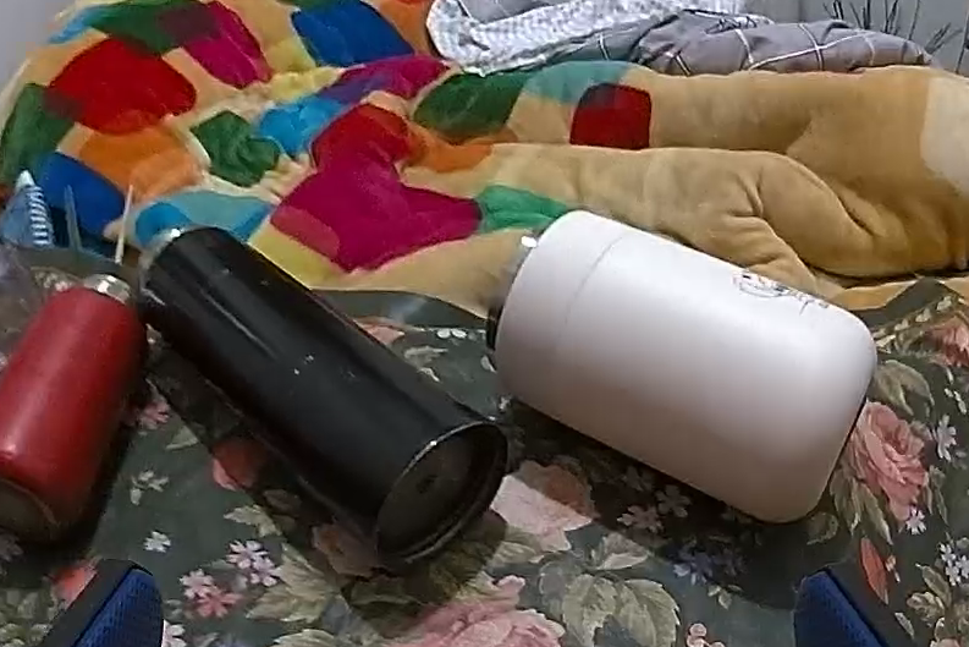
Question: If the photo were rotated a quarter turn clockwise, would the white flask end up nearer the bottom or top?
Answer: bottom

Question: Cutting a strip off one side of this photo to lose the white flask but keep the red bottle at 29,455, which side should I cut, left or right?
Answer: right

Question: If I flick the red bottle at 29,455 sideways toward whichever left-or-right border of the image is closest, does it go left or right?
Answer: left

